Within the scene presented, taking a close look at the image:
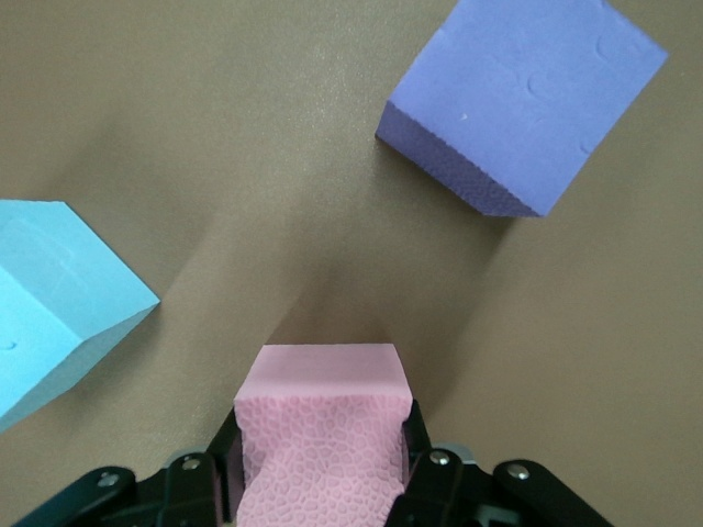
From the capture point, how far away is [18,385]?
131mm

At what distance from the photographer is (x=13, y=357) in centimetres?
13.0

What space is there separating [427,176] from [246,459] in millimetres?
130

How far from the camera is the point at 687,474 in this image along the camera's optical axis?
0.20 metres

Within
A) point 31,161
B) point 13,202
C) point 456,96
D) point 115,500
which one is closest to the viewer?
point 115,500

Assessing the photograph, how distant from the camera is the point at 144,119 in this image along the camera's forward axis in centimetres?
18.0

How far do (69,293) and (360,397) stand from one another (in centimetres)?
10.7

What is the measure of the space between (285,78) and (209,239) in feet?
0.25

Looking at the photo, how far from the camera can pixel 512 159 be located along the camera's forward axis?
127mm

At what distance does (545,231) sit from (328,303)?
4.00 inches

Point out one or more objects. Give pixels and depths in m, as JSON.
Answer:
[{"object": "pink block", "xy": [322, 440], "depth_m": 0.134}]

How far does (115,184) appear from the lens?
0.18 meters

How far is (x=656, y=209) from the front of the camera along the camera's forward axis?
188 millimetres

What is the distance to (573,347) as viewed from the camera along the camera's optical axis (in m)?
0.20

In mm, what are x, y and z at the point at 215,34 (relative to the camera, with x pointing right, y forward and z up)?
(-58, 177, 97)

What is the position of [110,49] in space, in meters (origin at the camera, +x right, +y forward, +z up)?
(-0.102, 0.177, 0.090)

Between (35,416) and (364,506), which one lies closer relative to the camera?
(364,506)
